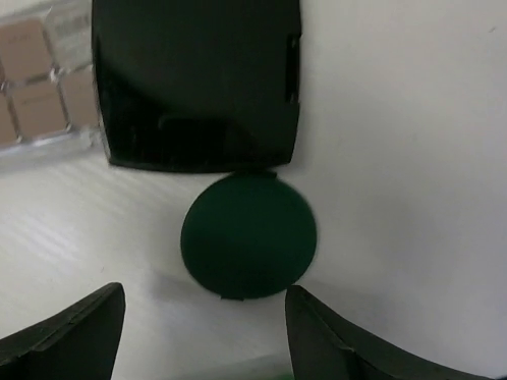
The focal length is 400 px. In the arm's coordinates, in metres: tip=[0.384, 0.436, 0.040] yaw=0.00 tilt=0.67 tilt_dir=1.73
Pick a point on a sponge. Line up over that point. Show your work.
Sponge: pixel (248, 236)
Where the gripper would land: (206, 285)
Gap right in the image ≈ 0.016 m
Gap up in the image ≈ 0.021 m
Image right, in the arm's axes = (cos(yaw), sin(yaw)) = (cos(0.00), sin(0.00)) = (1.000, 0.000)
Image up, in the arm's axes = (-sin(yaw), cos(yaw)) = (0.000, 1.000)
Move = gap right × image right + gap up × image up = 0.016 × (1.000, 0.000) + 0.021 × (0.000, 1.000) = (0.016, 0.021) m
Goal = tip + move = (0.384, 0.436) + (0.016, 0.021) = (0.400, 0.457) m
Length of the move = √(0.016² + 0.021²) = 0.026 m
Already lined up (within 0.02 m)? 0.026 ≥ 0.02, so no
